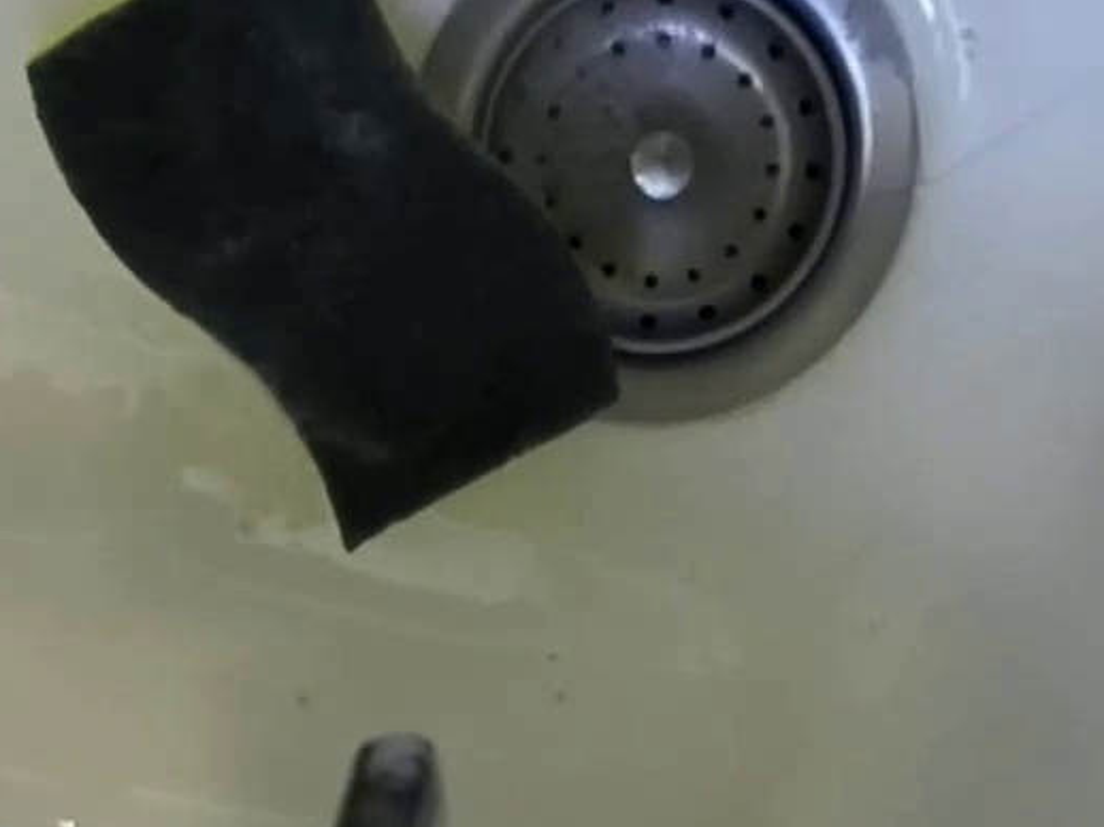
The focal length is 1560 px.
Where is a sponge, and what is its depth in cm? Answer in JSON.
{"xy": [280, 184], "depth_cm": 30.4}
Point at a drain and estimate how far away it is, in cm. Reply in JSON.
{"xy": [640, 71], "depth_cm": 34.3}
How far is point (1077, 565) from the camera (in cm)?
35.8
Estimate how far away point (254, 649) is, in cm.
36.9
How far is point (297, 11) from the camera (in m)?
0.294
